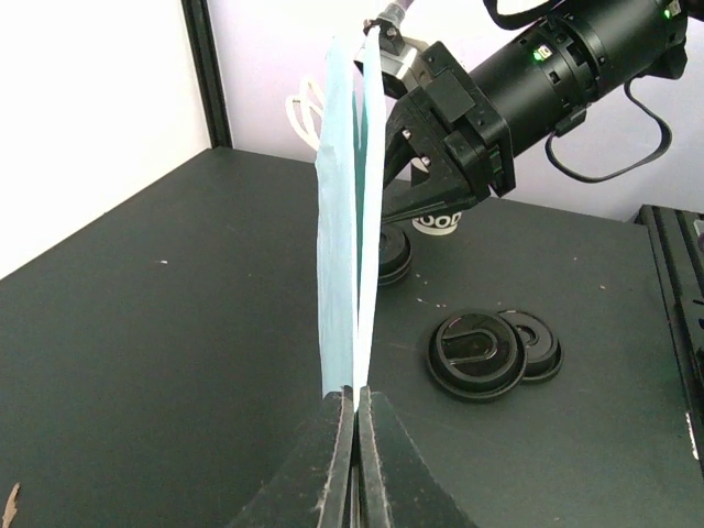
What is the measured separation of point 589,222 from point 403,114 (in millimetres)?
457

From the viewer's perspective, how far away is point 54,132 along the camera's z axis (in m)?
0.538

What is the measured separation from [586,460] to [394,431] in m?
0.340

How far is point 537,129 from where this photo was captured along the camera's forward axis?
0.770ft

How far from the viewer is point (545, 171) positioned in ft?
2.135

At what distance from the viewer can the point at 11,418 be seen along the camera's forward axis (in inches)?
14.18

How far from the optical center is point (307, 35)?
66.7 centimetres

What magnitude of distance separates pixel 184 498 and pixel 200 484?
0.014m

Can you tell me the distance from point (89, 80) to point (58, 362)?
37.9cm

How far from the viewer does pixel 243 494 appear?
31.3 centimetres

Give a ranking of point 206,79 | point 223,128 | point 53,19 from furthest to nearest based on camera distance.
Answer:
point 223,128 → point 206,79 → point 53,19

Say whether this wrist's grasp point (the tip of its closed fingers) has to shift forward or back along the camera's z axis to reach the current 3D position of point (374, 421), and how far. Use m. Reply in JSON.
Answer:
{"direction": "back", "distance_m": 0.020}

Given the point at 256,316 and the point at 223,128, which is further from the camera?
the point at 223,128

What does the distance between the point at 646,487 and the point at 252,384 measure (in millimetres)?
323

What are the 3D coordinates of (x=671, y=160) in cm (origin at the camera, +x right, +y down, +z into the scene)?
(43.4, -14.5, 58.2)

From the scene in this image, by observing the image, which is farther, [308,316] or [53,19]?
[53,19]

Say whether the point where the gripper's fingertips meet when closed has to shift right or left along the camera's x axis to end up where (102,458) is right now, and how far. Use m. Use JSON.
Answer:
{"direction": "left", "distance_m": 0.196}

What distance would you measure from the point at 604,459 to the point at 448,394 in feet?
0.420

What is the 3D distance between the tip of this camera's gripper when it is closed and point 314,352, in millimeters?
326

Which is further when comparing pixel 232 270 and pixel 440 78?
pixel 232 270

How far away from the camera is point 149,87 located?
65.8cm

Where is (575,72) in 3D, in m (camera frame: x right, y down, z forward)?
(0.114, -0.100, 0.219)

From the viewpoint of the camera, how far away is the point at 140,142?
0.666 m

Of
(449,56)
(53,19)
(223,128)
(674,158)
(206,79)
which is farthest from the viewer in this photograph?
(223,128)

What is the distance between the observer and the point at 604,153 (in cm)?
60.8

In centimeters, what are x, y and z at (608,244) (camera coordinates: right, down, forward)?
(33.1, -2.8, 55.5)

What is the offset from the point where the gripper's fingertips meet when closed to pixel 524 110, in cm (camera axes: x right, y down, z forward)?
(9.0, -11.6, 13.2)
